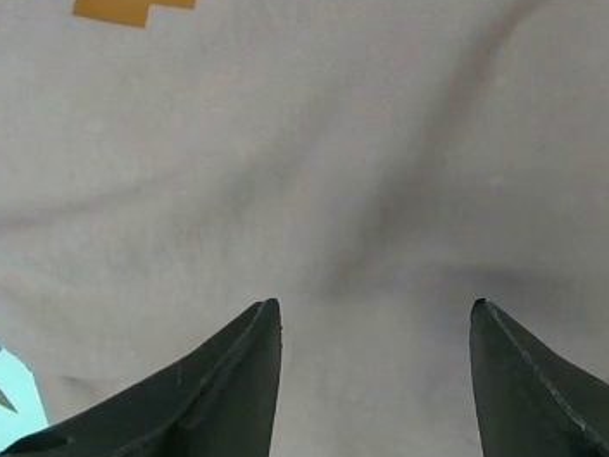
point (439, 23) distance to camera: 6.2 inches.
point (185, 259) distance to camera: 8.1 inches.
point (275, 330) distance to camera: 5.5 inches.
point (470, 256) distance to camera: 6.9 inches.
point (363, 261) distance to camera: 7.3 inches.
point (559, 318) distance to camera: 6.8 inches.
